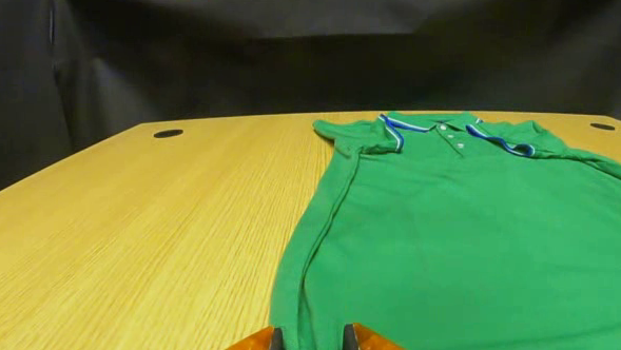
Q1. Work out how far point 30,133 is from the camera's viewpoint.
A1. The depth is 23.9 inches.

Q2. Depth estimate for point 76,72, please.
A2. It's roughly 27.1 inches from the lens.

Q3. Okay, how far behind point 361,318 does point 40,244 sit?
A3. Point 40,244 sits 2.7 inches further back.

